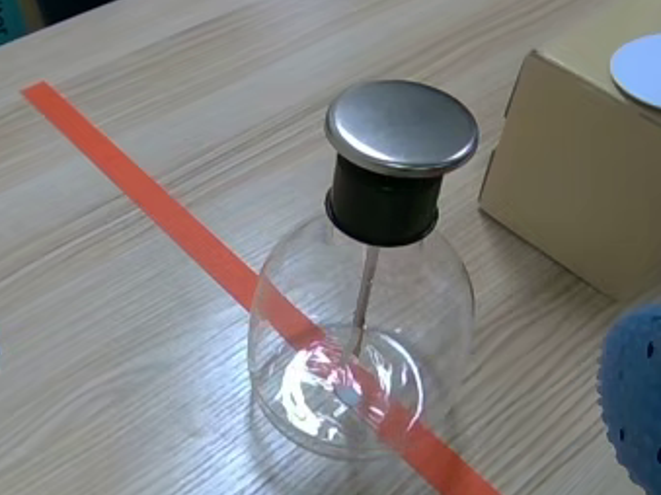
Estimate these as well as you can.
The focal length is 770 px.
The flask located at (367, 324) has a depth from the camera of 28.9 cm.
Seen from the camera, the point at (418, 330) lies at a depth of 29.3 cm.
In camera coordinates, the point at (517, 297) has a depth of 41.4 cm.
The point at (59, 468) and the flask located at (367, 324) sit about 15.4 cm from each other.
